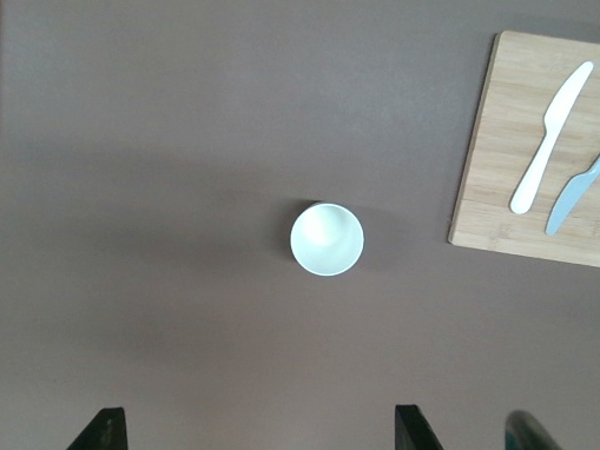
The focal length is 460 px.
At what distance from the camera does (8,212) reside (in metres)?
0.553

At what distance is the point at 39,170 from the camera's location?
0.542 meters

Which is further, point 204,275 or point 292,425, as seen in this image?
point 292,425

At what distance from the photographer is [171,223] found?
555mm

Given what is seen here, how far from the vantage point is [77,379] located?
598mm

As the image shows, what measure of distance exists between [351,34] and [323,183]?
16.6cm

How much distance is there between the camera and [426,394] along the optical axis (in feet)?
1.963

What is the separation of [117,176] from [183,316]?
0.192 meters

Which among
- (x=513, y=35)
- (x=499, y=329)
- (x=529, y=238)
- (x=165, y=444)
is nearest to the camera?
(x=513, y=35)

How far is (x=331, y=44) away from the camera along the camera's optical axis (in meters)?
0.514

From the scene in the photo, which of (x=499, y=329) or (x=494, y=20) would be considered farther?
(x=499, y=329)

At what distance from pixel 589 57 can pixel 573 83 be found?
0.030 m

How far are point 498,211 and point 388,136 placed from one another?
15.5 centimetres

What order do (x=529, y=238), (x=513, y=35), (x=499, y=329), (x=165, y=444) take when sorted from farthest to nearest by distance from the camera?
(x=165, y=444) → (x=499, y=329) → (x=529, y=238) → (x=513, y=35)

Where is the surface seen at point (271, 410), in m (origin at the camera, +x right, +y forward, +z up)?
(-0.039, 0.605, -0.252)

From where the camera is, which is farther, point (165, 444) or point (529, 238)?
point (165, 444)

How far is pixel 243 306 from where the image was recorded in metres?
0.576

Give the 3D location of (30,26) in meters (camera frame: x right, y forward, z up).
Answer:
(-0.302, 0.511, 0.222)

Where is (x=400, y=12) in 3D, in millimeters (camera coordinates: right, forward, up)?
(109, 507, 231)

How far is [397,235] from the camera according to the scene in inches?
21.91

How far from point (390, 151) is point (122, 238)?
0.342 m

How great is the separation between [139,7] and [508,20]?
40.3 centimetres

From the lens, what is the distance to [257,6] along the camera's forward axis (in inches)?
19.92
